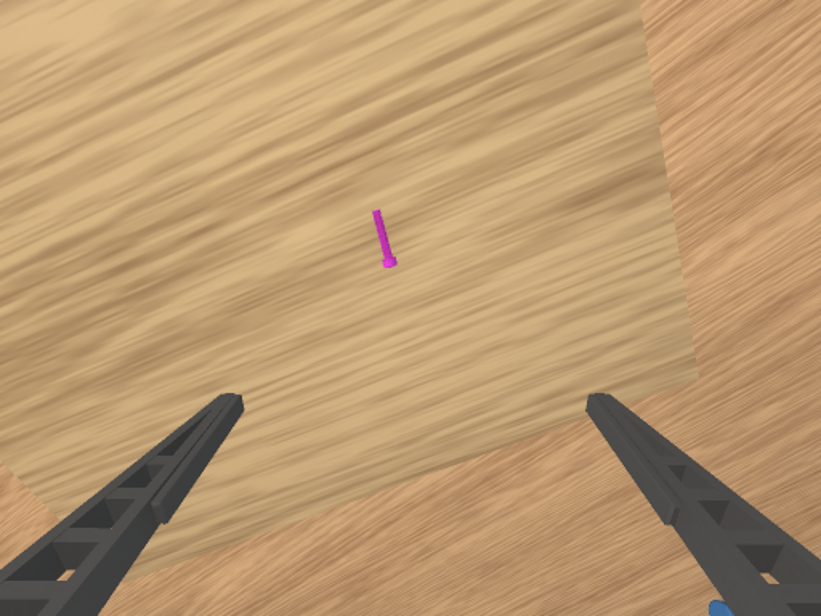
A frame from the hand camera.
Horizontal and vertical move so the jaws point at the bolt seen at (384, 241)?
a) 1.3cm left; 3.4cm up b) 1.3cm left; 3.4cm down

a)

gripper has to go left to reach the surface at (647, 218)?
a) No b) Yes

a)

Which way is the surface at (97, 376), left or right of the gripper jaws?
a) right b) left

b)

